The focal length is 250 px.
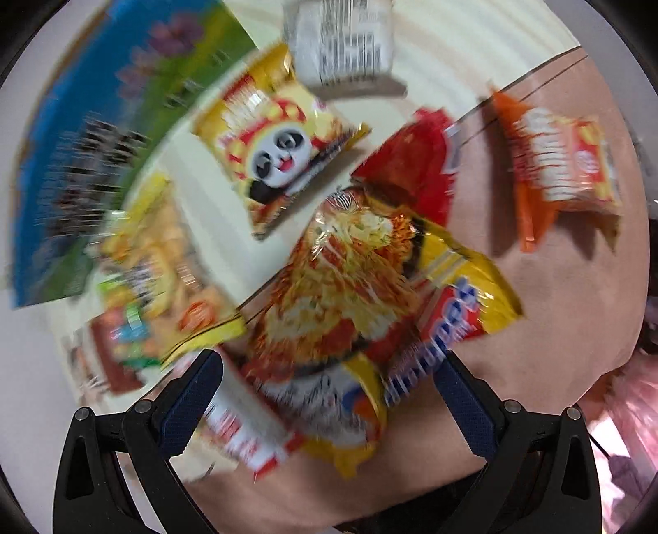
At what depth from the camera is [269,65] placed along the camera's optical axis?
123 millimetres

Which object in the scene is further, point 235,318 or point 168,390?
point 235,318

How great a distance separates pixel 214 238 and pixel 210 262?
0.018 meters

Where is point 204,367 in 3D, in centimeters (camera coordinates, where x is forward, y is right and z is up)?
(9.3, -5.2, -3.8)

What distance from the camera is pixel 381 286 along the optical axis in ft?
0.403

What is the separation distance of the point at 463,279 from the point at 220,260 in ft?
0.510

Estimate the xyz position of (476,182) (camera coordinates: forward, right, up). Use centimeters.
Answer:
(12.1, 8.6, 5.4)

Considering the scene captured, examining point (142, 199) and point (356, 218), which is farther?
point (142, 199)

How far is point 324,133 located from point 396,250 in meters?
0.075

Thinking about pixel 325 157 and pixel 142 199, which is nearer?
pixel 325 157

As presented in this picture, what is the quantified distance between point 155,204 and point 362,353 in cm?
20.5

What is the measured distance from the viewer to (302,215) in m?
0.154

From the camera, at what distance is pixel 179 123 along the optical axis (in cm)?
17.1

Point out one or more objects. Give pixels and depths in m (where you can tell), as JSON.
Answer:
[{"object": "panda packet", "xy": [275, 148]}, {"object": "yellow noodle bag", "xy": [362, 296], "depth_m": 0.126}, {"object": "red packet", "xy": [415, 164]}, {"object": "orange packet", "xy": [564, 164]}]

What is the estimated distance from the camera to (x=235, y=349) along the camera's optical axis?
0.573ft

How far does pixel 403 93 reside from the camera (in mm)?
123

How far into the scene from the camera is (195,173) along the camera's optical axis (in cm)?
17.2

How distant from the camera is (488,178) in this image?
0.119 meters
